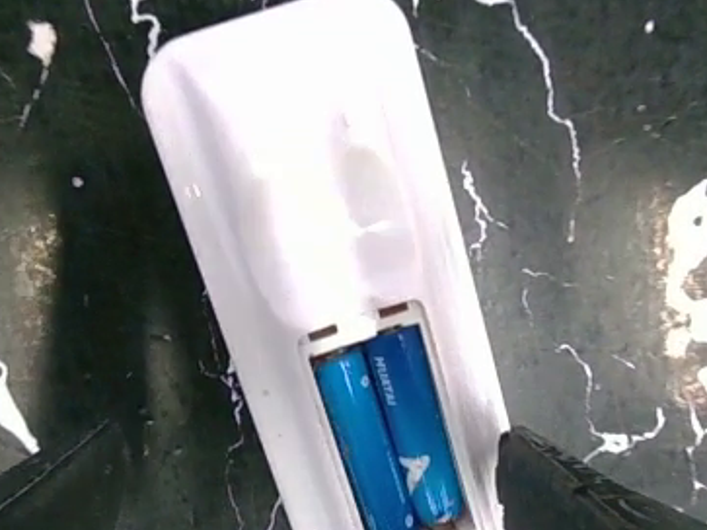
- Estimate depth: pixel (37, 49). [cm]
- 14.2 cm.
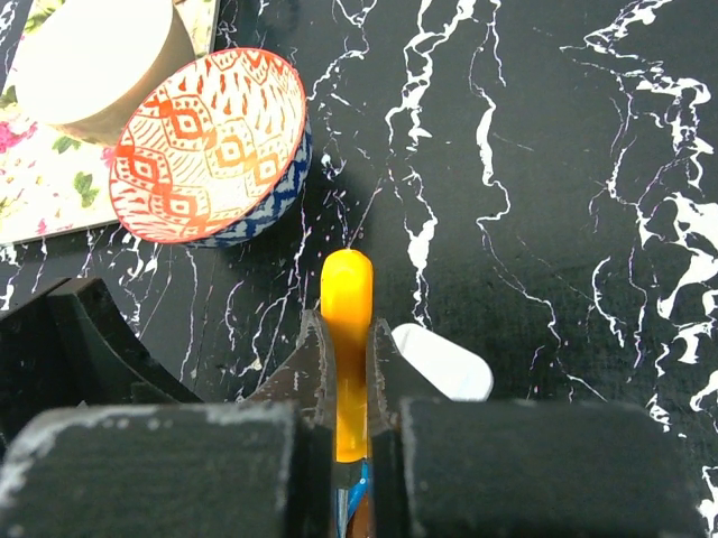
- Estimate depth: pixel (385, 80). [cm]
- 27.3 cm.
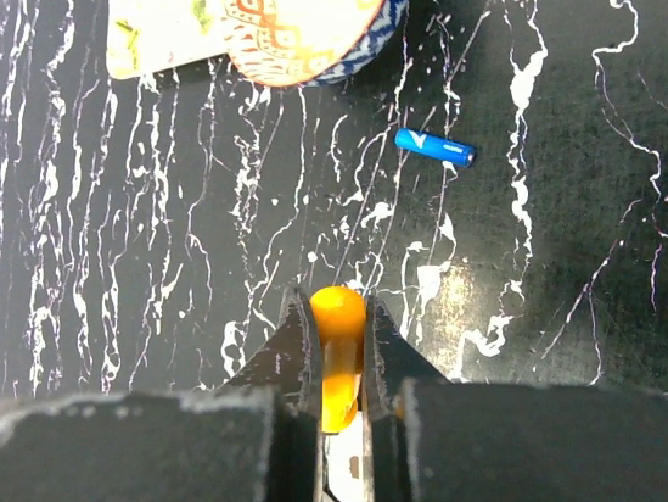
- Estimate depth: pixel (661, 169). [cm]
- 18.9 cm.
